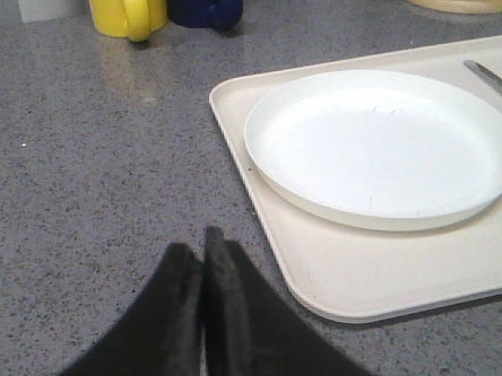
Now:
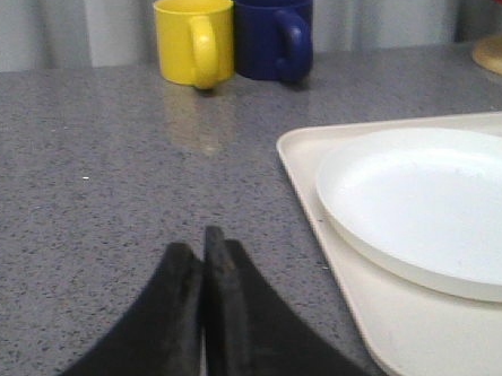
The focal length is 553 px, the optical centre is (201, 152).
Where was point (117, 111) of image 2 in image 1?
[51, 70]
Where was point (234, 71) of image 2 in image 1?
[167, 19]
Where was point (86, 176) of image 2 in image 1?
[24, 143]
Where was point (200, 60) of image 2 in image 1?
[131, 13]
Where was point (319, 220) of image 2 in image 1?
[248, 169]
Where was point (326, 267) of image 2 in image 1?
[253, 212]
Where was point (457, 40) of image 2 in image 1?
out of view
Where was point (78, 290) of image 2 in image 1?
[24, 258]
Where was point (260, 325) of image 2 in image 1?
on the gripper
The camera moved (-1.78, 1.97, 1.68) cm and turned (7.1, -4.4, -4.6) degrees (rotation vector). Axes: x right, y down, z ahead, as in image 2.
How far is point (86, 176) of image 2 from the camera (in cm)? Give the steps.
In image 1: (24, 143)
Lens distortion: small
Without the rotation = (24, 143) rotated by (-7.1, 4.4, 4.6) degrees = (68, 199)
Shift in y = 199 − 176 = 23 px
Pixels from centre = 199 − 152 = 47 px
Depth = (focal length × move down − pixels from centre × move ahead) / shift = (553 × 1.97 − 47 × 1.68) / 23 = (1089.41 − 78.96) / 23 = 1010.45 / 23 = 43.9 cm
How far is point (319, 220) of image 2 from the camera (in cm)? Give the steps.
In image 1: (248, 169)
Lens distortion: small
Without the rotation = (248, 169) rotated by (-7.1, 4.4, 4.6) degrees = (288, 244)
Shift in x = 288 − 319 = -31 px
Pixels from centre = 288 − 201 = 87 px
Depth = (focal length × move right − pixels from centre × move ahead) / shift = (553 × (-1.78) − 87 × 1.68) / (-31) = (-984.34 − 146.16) / (-31) = -1130.5 / (-31) = 36.5 cm
